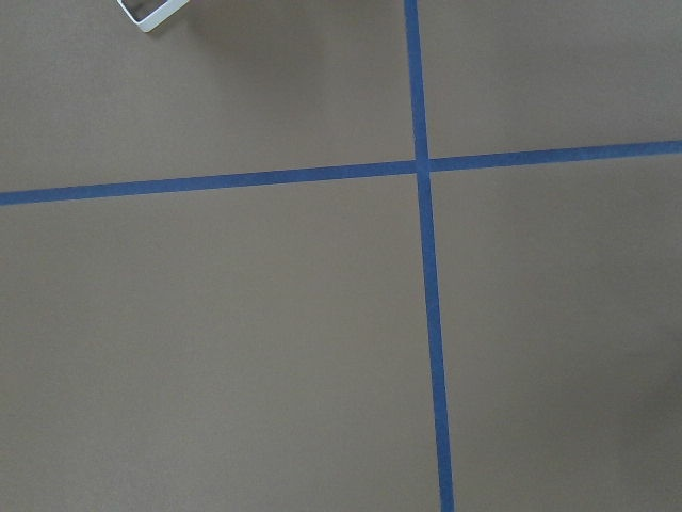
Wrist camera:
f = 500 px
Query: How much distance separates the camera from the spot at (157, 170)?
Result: about 0.378 m
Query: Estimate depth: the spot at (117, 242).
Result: about 0.380 m
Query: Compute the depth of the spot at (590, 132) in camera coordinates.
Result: about 0.367 m
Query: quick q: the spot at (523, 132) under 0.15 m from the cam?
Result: no
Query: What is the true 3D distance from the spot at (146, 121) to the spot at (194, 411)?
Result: about 0.224 m
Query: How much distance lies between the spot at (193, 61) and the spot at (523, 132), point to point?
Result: about 0.254 m
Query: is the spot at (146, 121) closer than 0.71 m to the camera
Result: yes
